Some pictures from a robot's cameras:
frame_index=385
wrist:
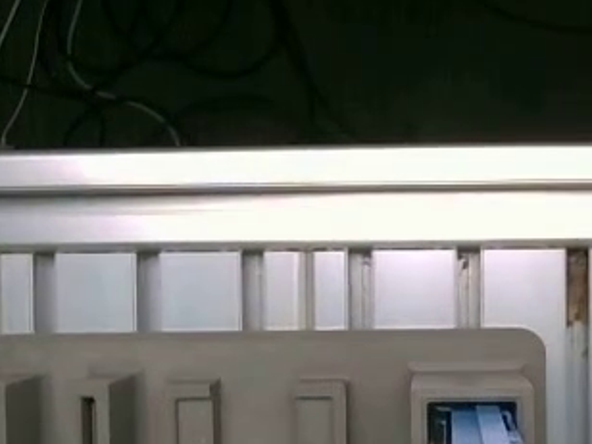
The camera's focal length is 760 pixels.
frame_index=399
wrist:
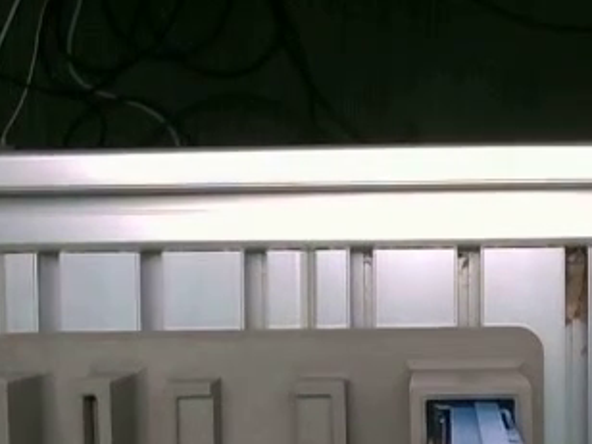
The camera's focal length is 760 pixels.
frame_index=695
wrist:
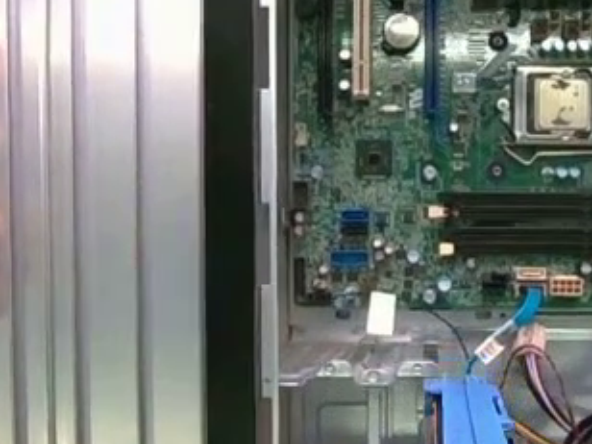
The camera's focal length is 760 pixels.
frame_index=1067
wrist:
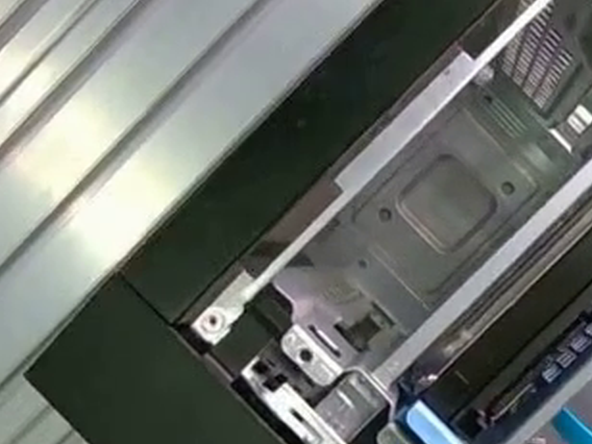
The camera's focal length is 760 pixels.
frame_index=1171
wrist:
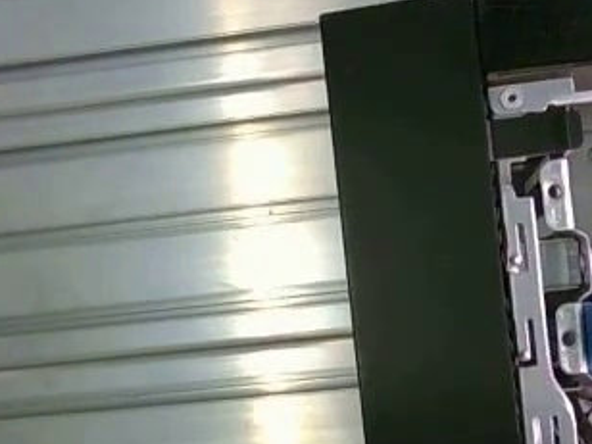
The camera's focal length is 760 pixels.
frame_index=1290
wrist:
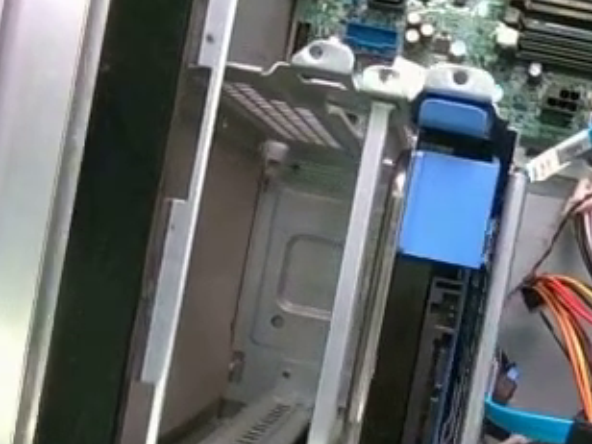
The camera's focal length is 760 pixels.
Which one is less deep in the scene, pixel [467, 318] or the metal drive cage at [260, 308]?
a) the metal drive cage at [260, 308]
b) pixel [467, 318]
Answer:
b)
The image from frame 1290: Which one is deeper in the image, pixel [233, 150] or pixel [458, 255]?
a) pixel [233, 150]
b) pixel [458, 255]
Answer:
a)
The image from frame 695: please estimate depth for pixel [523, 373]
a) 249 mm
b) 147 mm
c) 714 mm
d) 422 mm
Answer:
d)
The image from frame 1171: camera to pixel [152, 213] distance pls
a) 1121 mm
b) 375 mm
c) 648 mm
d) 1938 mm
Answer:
b)
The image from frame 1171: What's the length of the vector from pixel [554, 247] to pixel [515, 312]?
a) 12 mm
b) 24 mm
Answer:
b)
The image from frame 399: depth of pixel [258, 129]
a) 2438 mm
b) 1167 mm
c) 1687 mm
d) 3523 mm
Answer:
b)
